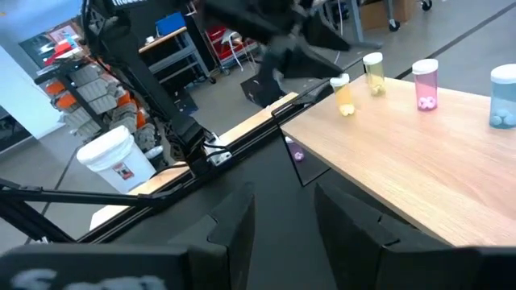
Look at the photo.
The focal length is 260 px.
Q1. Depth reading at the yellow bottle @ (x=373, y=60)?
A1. 0.383 m

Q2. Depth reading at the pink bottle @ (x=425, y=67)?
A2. 0.309 m

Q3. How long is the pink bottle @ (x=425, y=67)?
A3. 0.066 m

